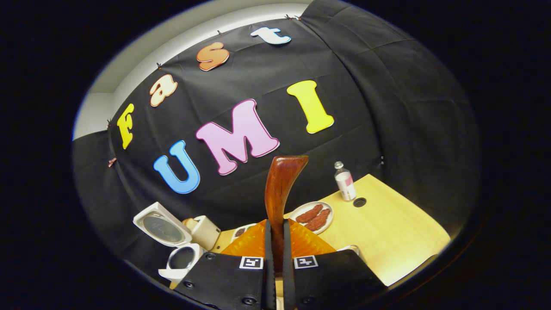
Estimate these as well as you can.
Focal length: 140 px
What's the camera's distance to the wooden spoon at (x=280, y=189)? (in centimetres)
10.8 centimetres.
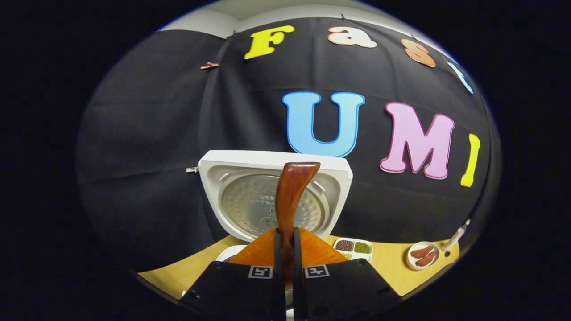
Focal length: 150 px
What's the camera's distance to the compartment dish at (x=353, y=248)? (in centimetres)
39.7 centimetres.
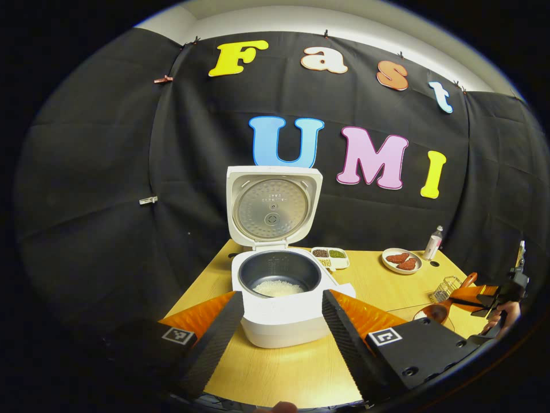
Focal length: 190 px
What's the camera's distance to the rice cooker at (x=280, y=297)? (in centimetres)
28.5 centimetres.
